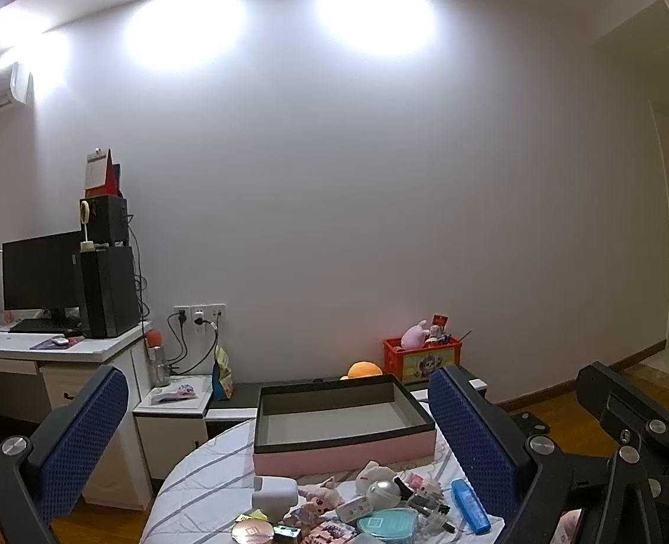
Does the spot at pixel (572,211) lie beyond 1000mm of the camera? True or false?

True.

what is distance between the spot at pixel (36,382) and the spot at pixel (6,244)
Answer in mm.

865mm.

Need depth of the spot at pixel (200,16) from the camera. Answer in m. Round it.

1.50m.

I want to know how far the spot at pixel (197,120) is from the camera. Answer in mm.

1539mm.

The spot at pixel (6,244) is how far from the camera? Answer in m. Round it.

1.27m.

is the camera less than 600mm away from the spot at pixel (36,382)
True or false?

False.

